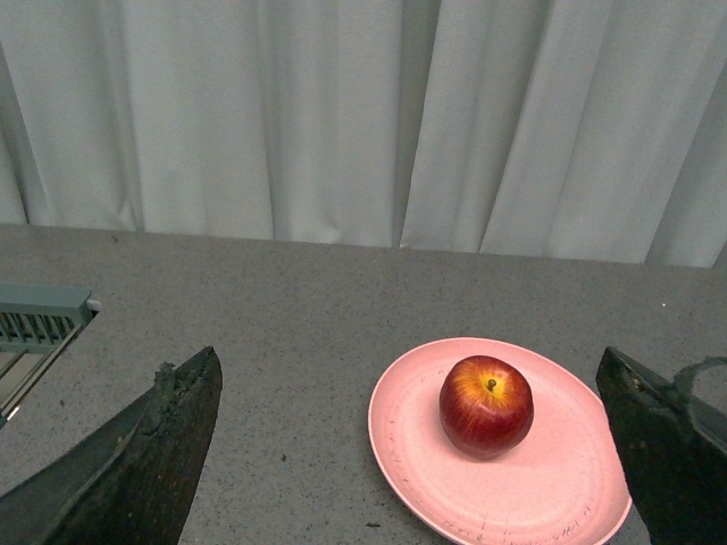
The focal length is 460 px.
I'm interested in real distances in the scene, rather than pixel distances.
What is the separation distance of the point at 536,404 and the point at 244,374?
11.74 inches

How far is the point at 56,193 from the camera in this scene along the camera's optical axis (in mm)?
691

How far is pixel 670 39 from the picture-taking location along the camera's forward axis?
547 mm

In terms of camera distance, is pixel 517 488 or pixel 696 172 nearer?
pixel 517 488

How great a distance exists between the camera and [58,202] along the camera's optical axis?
0.700m

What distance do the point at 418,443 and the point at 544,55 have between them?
0.472m

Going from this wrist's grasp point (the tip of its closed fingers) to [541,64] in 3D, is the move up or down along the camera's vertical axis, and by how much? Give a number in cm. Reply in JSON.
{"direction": "up", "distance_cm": 28.1}

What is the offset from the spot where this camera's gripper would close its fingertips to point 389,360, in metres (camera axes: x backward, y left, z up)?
(-0.401, -0.019, -0.071)

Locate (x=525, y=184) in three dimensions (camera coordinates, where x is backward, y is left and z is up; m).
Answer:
(-0.641, -0.231, 0.134)

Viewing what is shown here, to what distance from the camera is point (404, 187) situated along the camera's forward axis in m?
0.677

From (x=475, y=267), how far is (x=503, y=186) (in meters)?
0.124

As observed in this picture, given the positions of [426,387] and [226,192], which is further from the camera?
[226,192]

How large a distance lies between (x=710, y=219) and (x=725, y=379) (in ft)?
0.982

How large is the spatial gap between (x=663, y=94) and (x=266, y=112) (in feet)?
1.719

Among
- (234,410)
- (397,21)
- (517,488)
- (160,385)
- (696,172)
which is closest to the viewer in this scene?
(160,385)

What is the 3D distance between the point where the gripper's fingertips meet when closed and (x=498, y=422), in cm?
28.8

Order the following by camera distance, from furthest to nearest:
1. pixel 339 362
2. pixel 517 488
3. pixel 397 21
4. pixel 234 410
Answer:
1. pixel 397 21
2. pixel 339 362
3. pixel 234 410
4. pixel 517 488

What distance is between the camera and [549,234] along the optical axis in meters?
0.699

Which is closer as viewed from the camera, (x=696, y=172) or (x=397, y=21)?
(x=397, y=21)

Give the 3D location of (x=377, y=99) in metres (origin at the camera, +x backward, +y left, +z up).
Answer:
(-0.593, -0.020, 0.236)

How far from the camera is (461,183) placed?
0.658 m

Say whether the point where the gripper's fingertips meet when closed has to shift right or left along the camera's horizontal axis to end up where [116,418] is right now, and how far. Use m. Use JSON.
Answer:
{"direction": "left", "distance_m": 0.051}

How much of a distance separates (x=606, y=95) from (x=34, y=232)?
2.809 ft

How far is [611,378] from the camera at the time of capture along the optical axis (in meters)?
0.094

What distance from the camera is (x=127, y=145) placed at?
661 millimetres

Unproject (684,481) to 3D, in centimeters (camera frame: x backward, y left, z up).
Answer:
(-7.6, -5.4, -3.4)

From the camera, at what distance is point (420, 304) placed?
1.945 feet
